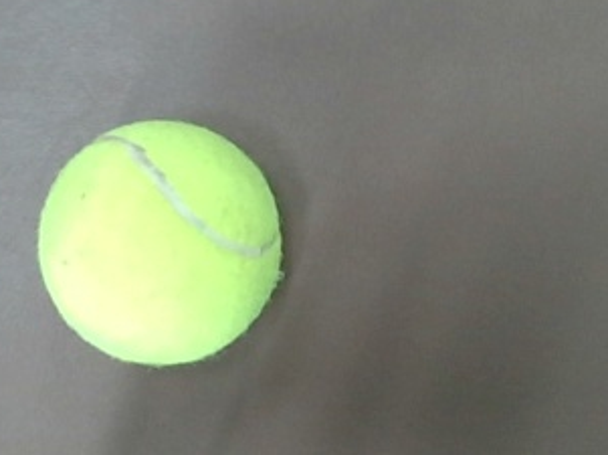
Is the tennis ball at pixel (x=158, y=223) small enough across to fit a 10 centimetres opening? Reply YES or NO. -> YES
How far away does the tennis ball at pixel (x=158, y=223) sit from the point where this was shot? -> 19.1 centimetres
